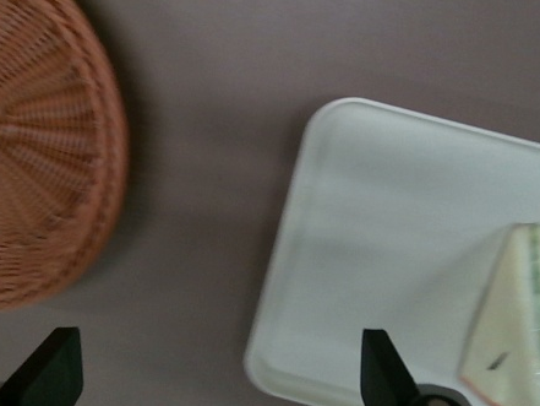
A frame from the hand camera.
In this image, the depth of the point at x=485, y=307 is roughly 38.5 centimetres.
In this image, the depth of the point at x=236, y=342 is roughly 42.3 centimetres.
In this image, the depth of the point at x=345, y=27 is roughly 32.9 centimetres.
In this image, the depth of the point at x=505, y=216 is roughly 36.0 centimetres.
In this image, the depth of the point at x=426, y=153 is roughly 35.0 centimetres.
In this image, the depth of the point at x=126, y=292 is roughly 41.8 centimetres.
